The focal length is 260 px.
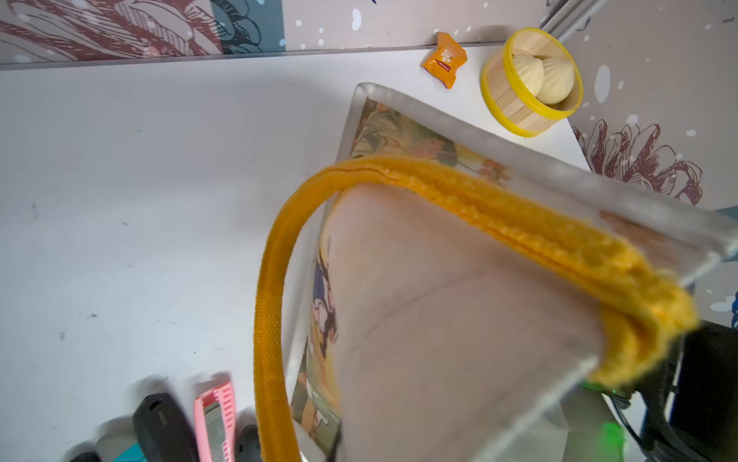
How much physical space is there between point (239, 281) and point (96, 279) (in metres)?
0.13

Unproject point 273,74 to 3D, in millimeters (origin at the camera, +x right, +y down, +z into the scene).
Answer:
(-131, -198, 361)

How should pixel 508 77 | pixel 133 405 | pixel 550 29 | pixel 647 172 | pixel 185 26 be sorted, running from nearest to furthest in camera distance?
pixel 133 405
pixel 185 26
pixel 508 77
pixel 647 172
pixel 550 29

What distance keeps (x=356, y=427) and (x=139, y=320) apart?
295 millimetres

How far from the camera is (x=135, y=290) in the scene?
25.9 centimetres

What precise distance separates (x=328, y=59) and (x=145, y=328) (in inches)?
15.50

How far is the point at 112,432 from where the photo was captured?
23.0cm

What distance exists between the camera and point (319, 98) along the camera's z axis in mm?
374

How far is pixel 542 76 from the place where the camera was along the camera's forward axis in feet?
1.40

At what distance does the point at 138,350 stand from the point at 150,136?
21.5 cm

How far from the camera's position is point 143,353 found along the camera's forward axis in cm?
24.9

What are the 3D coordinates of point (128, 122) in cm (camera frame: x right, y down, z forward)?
(-27.1, -11.0, 29.3)

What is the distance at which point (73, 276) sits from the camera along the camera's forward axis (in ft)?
0.81

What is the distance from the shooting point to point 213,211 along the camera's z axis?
0.30m

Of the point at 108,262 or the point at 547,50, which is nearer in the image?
the point at 108,262

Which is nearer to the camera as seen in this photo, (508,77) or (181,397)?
(181,397)

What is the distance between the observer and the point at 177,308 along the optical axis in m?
0.27

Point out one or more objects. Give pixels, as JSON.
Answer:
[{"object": "pouch wall", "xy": [439, 320]}]
